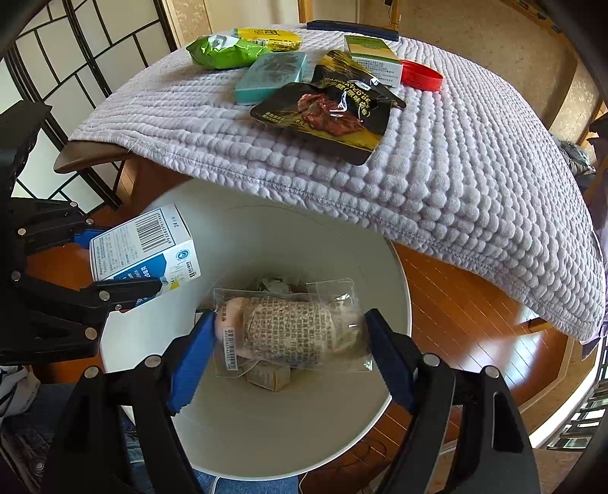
Guess how far the teal box located at [272, 76] is from the lens.
It's about 11.9 cm away.

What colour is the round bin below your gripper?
White

Tell me the distance from the viewpoint to the spot at [398, 265].
About 15.4 cm from the camera.

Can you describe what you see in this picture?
Black gripper jaws hold a clear-wrapped package and a small carton over a round bin, beside a table with a quilted cloth and several packaged items on it.

Looking at this photo, what's the depth of the red lid located at [422, 77]?
The camera is 12.3 cm from the red lid located at [422, 77].

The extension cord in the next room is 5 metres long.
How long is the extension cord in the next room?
5 metres

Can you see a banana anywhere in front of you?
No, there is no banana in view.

How far from the camera would you say the black snack pouch located at [330, 110] is?
Somewhere near 10.4 cm.

